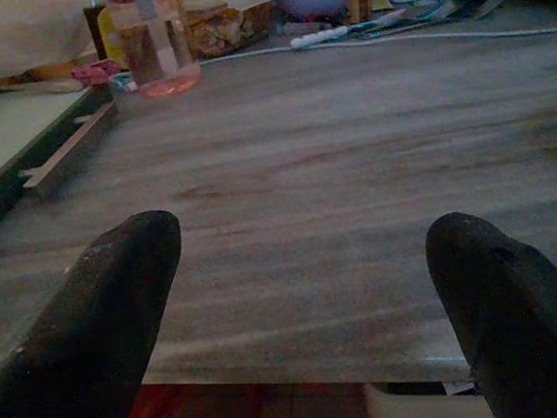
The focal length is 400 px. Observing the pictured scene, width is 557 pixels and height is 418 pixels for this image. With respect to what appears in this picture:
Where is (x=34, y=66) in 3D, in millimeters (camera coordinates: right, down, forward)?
(-264, -154, 428)

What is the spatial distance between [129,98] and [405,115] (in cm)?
28.2

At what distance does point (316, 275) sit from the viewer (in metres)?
0.19

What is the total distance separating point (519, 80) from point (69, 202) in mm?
351

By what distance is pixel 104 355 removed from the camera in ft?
0.21

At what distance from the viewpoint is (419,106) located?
11.89 inches

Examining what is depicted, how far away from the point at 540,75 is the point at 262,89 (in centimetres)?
23.5

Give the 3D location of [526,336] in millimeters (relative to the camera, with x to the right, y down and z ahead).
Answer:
(40, 21, 63)

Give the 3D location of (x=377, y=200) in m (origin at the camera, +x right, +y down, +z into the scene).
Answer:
(0.056, -0.005, 0.222)

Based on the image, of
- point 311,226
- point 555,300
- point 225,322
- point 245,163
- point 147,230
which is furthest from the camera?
point 245,163

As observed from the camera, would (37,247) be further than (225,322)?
Yes

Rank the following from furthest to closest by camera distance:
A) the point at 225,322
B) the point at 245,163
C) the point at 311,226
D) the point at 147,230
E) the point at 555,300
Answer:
the point at 245,163 → the point at 311,226 → the point at 225,322 → the point at 147,230 → the point at 555,300

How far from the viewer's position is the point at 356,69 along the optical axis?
15.10 inches

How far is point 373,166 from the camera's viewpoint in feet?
0.81

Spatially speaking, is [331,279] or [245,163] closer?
[331,279]

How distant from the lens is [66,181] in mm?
296

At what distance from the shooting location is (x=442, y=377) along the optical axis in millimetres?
148

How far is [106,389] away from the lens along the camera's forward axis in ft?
0.21

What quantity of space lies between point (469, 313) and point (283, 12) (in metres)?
0.54

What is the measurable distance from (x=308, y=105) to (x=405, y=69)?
10.5cm

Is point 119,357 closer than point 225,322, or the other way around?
point 119,357

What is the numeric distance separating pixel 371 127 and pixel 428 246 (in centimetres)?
20.0

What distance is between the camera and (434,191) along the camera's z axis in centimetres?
22.0
